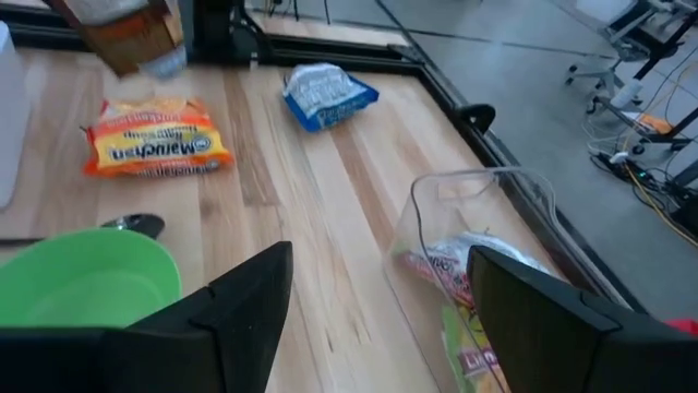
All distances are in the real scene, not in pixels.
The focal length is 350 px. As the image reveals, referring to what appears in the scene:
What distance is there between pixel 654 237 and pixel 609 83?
1.70 m

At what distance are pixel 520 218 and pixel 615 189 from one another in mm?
2447

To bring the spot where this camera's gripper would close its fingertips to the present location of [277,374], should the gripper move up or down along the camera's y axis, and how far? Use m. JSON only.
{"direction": "down", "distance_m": 0.119}

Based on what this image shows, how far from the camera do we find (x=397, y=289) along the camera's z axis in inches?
13.88

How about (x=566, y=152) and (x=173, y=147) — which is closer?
(x=173, y=147)

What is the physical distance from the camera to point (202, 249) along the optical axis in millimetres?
330

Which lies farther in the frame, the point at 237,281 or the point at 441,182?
the point at 441,182

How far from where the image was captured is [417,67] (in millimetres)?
672

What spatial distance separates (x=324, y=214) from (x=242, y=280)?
1.044ft

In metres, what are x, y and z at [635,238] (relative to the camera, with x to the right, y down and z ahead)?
(1.671, 0.229, 2.048)

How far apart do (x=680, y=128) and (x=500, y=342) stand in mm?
3608

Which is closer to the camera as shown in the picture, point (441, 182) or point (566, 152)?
point (441, 182)

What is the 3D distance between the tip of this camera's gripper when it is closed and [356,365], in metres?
0.22

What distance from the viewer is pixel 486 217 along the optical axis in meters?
0.46

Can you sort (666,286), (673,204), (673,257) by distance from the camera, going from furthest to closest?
(673,204) → (673,257) → (666,286)

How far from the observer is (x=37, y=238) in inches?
11.66

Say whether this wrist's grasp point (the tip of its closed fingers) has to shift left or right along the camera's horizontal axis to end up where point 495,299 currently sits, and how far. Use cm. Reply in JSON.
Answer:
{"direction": "right", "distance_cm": 2.7}

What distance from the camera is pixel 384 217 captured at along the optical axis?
41.7cm

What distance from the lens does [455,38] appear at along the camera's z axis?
3464 mm

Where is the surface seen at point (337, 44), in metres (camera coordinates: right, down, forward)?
(-0.021, -0.282, 0.645)

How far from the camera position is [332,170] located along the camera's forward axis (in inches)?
17.57

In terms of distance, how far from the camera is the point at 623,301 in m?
0.38

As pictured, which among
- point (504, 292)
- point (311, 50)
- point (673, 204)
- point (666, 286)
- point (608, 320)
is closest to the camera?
point (608, 320)

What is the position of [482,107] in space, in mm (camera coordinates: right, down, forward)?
(224, -153, 592)

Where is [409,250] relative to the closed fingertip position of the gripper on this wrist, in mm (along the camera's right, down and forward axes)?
(50, 32, 243)

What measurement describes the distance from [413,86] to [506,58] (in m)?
3.32

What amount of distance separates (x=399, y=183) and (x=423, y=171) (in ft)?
0.17
